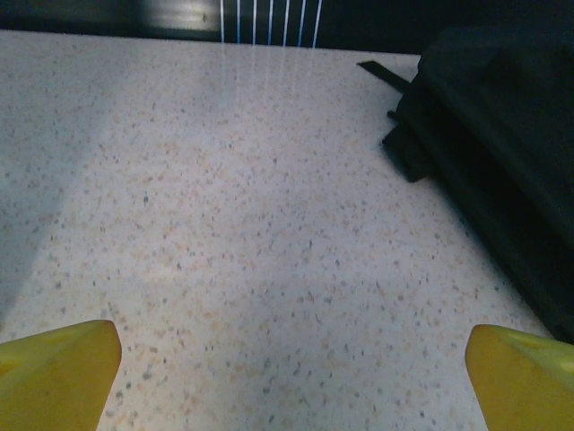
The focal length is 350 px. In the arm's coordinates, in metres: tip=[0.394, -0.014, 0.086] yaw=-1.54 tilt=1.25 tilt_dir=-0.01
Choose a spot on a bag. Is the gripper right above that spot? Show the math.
Bag: at (502, 153)
Spot straight below the gripper: (271, 419)
Error right in the image ≈ 0.126 m
Error up in the image ≈ 0.128 m
Image right, in the arm's axes = (cos(yaw), sin(yaw)) = (cos(-1.54), sin(-1.54)) = (0.031, -1.000)
Image up, in the arm's axes = (-sin(yaw), cos(yaw)) = (1.000, 0.031)
Move = error right × image right + error up × image up = 0.126 × (0.031, -1.000) + 0.128 × (1.000, 0.031) = (0.132, -0.122) m
Goal = tip + move = (0.394, -0.014) + (0.132, -0.122) = (0.526, -0.136) m
Distance to move = √(0.132² + (-0.122)²) = 0.180 m
Lined up (within 0.02 m)? 0.180 ≥ 0.02, so no
